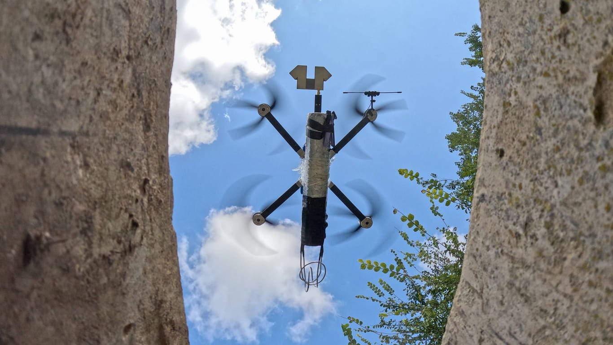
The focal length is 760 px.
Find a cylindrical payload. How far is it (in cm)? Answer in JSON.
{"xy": [316, 178], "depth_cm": 205.9}
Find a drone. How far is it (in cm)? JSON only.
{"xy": [316, 168], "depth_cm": 206.1}
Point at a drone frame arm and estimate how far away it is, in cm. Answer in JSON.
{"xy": [284, 134], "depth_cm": 213.2}
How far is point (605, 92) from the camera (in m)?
1.14
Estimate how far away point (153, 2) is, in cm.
129.0
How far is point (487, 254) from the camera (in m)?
1.29
